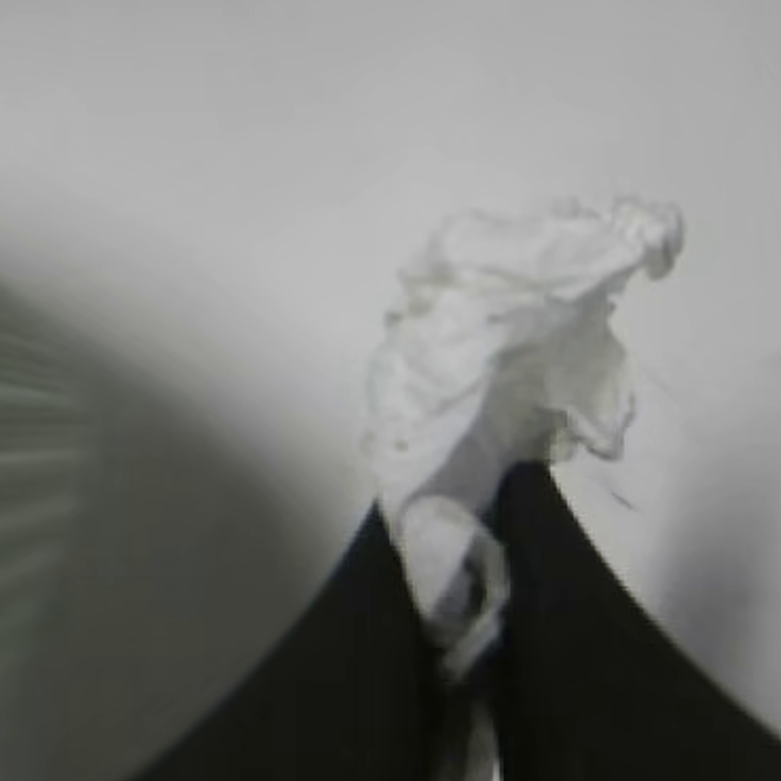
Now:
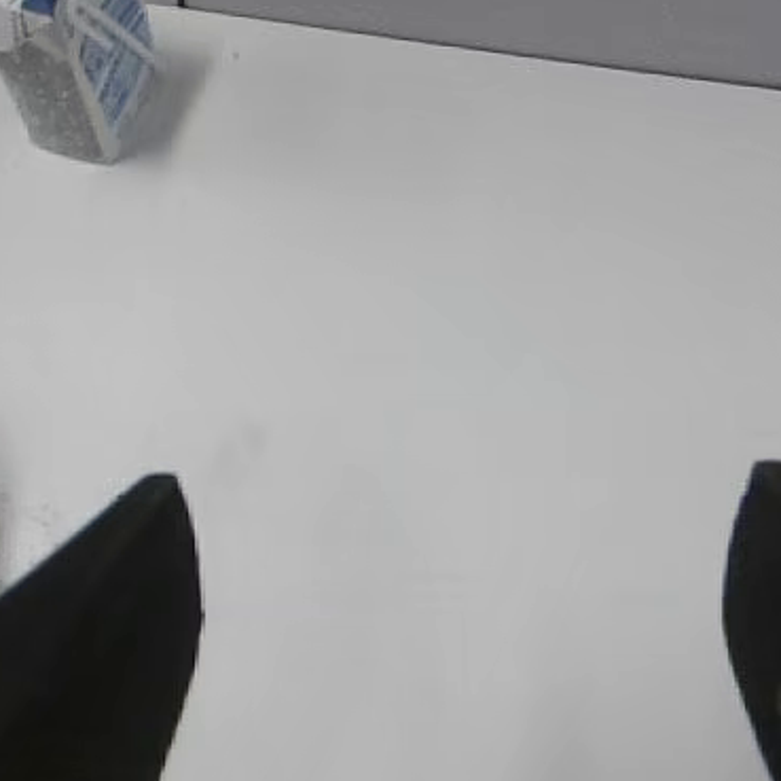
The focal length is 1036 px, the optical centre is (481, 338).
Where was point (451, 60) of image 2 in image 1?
out of view
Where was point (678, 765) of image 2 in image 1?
out of view
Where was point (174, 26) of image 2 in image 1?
out of view
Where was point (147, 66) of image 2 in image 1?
out of view
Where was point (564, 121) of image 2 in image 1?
out of view
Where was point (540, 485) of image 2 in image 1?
out of view
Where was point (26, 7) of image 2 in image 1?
out of view
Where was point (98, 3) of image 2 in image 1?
out of view
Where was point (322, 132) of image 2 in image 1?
out of view
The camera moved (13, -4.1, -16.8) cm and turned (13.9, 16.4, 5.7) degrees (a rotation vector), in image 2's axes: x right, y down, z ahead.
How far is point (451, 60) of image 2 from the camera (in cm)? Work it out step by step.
In image 1: out of view, so can't triangulate
Estimated depth ≈ 58.0 cm
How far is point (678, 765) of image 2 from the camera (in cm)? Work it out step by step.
In image 1: out of view, so can't triangulate
Estimated depth ≈ 42.2 cm
